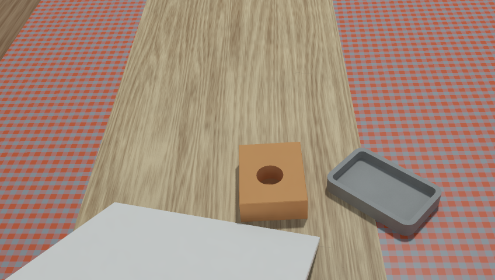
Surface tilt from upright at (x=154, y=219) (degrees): 62
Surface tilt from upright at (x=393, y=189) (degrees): 90
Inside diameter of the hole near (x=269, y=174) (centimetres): 2.1
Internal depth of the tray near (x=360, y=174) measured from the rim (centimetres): 0.8
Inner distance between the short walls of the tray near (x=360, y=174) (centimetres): 7.0
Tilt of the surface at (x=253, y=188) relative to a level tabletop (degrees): 0
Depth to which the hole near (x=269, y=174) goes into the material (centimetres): 1.5
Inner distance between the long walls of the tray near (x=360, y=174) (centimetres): 4.2
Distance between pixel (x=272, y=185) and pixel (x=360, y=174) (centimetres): 7.8
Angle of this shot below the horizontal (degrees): 42
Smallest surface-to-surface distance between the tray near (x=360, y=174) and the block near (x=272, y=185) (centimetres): 1.9
